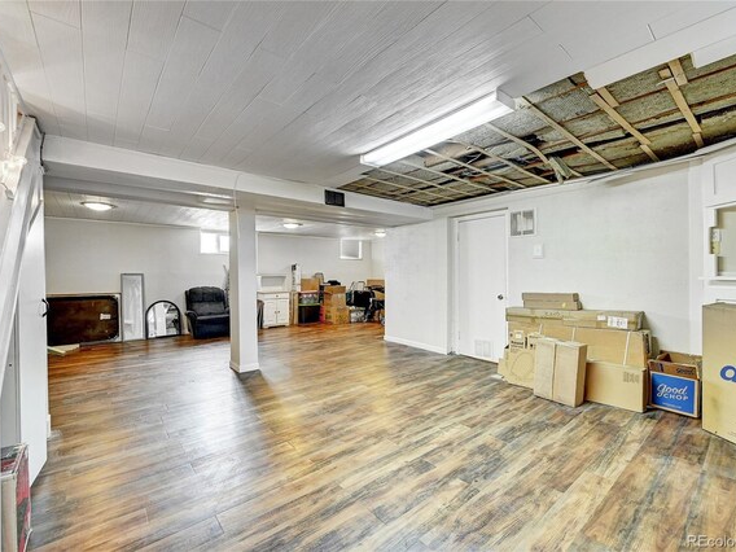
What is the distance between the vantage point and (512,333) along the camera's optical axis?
4.18 metres

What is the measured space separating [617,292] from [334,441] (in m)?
3.41

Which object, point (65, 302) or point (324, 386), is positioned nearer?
point (324, 386)

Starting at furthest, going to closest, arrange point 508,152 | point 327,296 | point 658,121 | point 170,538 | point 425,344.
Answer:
point 327,296, point 425,344, point 508,152, point 658,121, point 170,538

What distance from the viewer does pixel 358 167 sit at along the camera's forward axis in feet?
11.0

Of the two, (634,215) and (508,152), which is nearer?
(508,152)

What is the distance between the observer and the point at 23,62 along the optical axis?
1627 mm

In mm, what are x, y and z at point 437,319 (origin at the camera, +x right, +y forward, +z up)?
(1116, 5479, -708)

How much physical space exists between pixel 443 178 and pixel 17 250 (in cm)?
355

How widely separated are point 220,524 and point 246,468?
499 millimetres

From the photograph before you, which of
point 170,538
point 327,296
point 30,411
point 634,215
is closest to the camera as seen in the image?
point 170,538

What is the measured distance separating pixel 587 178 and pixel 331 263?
277 inches

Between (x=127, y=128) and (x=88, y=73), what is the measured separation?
0.70m

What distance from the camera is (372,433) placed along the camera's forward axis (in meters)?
2.73

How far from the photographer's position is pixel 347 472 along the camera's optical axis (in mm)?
2194

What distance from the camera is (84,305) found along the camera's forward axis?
605cm

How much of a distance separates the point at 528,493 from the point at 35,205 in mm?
3617

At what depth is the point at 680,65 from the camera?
1.82m

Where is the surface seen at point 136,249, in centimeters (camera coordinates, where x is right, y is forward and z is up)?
(-483, 676, 55)

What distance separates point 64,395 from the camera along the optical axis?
136 inches

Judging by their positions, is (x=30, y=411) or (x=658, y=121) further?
(x=658, y=121)

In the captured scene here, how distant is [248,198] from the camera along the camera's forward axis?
12.5 feet

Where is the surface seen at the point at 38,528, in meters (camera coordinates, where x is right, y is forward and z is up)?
(-1.72, 1.67, -1.31)
